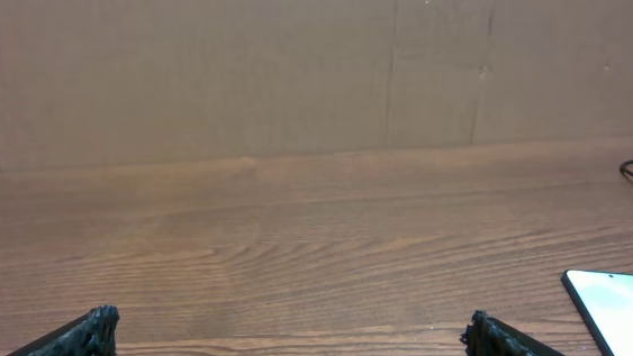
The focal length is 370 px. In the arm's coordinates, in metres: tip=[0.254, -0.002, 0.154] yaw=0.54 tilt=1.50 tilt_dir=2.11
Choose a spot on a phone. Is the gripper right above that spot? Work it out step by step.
Phone: at (614, 298)
Going straight down, the gripper lands: below the image
Gap right in the image: about 0.259 m
Gap up in the image: about 0.155 m
Image right, in the arm's axes = (cos(yaw), sin(yaw)) = (cos(0.54), sin(0.54)) = (0.858, 0.514)
Image up, in the arm's axes = (-sin(yaw), cos(yaw)) = (-0.514, 0.858)
Move = gap right * image right + gap up * image up = 0.259 * (0.858, 0.514) + 0.155 * (-0.514, 0.858) = (0.143, 0.266) m
New position = tip + move = (0.254, -0.002) + (0.143, 0.266) = (0.397, 0.264) m
Length of the move = sqrt(0.143^2 + 0.266^2) = 0.302 m
Lined up (within 0.02 m)? 0.302 >= 0.02, so no
